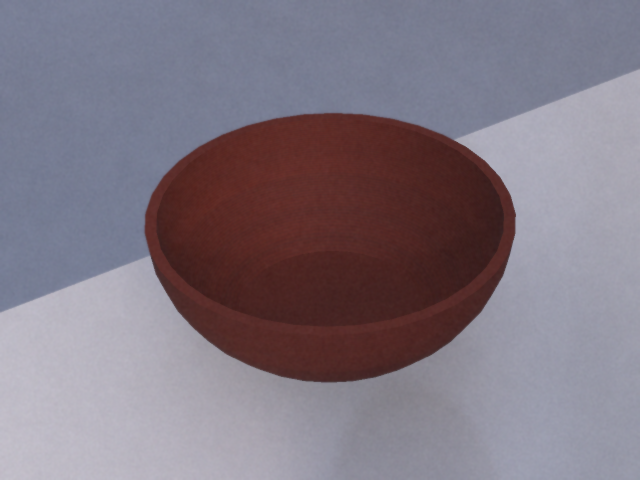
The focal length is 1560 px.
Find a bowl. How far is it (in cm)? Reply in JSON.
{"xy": [330, 243], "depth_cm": 43.9}
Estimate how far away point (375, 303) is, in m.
0.419
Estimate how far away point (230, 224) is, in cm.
43.1
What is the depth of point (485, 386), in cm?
39.9
